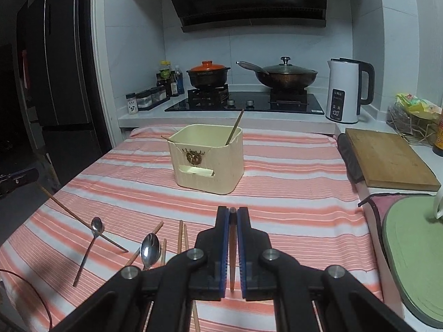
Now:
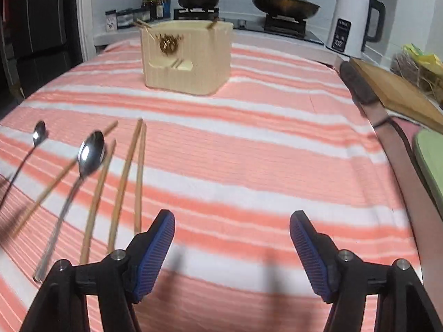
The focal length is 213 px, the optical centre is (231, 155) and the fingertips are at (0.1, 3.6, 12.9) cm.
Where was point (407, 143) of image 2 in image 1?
[379, 223]
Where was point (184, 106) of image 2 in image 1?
[211, 206]
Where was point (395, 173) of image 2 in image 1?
[372, 242]
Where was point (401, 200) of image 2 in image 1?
[374, 263]
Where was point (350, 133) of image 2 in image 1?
[338, 213]
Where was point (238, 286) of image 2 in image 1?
[257, 328]
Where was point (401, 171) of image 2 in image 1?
[375, 242]
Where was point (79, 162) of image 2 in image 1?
[141, 256]
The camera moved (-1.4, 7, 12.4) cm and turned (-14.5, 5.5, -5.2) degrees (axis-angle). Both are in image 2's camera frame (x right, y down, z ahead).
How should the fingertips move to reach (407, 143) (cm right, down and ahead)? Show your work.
In image 1: (379, 223)
Lens distortion: too large to triangulate
Depth ≈ 20.6 cm
Right of the camera ≈ 23.1 cm
Down from the camera ≈ -1.5 cm
Offset = (right, down, depth) - fingertips = (23.1, -1.5, 20.6) - (0.1, 3.6, 12.9) = (23.0, -5.1, 7.7) cm
Would the fingertips close on that exact spot? no
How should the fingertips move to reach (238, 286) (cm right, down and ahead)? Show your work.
In image 1: (257, 328)
Lens distortion: too large to triangulate
Depth ≈ 14.5 cm
Right of the camera ≈ 0.6 cm
Down from the camera ≈ 10.3 cm
Offset = (right, down, depth) - fingertips = (0.6, 10.3, 14.5) - (0.1, 3.6, 12.9) = (0.5, 6.7, 1.6) cm
Would the fingertips close on that exact spot? no
